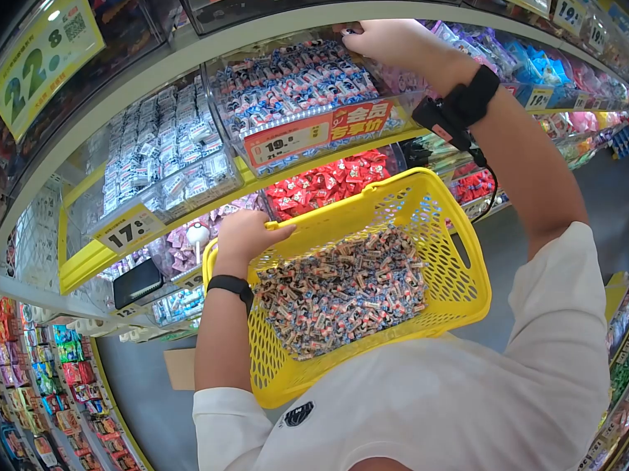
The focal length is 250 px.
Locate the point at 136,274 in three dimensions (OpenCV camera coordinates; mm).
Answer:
(-579, 116, 666)

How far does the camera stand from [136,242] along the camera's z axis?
0.291 metres

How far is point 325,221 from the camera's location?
18.51 inches

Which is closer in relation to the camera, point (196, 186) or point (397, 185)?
point (196, 186)

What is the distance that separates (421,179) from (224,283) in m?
0.394

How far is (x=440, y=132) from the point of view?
232 mm

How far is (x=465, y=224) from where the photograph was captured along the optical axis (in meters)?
0.407

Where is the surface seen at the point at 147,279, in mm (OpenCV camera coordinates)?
(-550, 136, 691)

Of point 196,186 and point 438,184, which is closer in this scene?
point 196,186

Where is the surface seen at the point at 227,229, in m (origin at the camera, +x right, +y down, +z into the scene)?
(-0.145, -0.011, 0.403)

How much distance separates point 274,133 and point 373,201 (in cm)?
26.3

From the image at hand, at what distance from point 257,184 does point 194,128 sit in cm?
12.9

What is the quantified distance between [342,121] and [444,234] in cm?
32.9

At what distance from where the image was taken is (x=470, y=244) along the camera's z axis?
15.90 inches

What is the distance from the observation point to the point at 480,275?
38.5cm

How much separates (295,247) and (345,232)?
112 millimetres

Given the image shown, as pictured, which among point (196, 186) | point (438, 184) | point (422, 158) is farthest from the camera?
point (422, 158)

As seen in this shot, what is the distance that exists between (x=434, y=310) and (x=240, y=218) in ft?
1.548

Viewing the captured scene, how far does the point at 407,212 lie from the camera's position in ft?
1.885

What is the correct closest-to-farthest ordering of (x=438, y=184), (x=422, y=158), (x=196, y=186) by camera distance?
(x=196, y=186)
(x=438, y=184)
(x=422, y=158)

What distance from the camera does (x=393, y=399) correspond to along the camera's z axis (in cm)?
18.9

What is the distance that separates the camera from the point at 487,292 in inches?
14.35
